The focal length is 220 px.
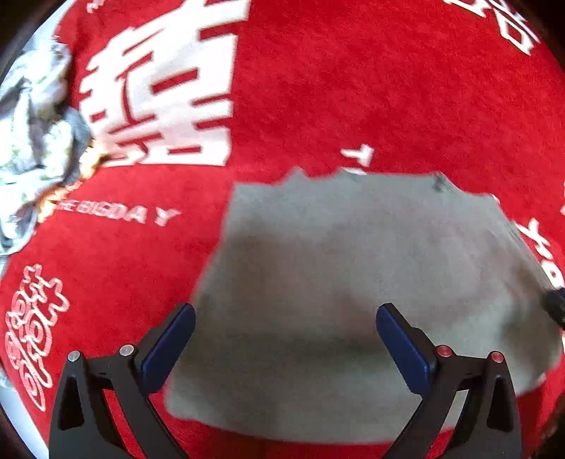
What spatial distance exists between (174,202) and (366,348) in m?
0.238

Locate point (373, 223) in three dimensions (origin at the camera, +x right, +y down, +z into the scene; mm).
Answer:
(91, -18, 212)

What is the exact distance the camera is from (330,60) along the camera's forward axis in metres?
0.190

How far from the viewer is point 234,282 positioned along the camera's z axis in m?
0.165

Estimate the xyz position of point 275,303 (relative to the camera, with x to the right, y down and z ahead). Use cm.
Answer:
(-0.7, 4.6, 15.5)

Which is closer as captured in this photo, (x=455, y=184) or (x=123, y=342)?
(x=123, y=342)

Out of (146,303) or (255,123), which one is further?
(255,123)

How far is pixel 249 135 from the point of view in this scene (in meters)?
0.273

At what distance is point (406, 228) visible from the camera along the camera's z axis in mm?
204

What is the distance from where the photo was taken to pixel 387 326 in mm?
93

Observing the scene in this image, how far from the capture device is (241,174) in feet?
0.905

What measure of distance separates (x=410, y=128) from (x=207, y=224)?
0.860 ft

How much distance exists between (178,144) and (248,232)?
0.221 meters

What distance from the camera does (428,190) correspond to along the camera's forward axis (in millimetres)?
235

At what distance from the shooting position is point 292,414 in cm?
10.4

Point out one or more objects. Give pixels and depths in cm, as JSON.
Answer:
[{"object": "red cloth", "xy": [317, 88], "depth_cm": 21.6}, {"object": "small grey knit garment", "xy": [353, 268], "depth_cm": 17.6}]

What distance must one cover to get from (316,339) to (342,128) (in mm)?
236

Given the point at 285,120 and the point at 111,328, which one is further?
the point at 285,120
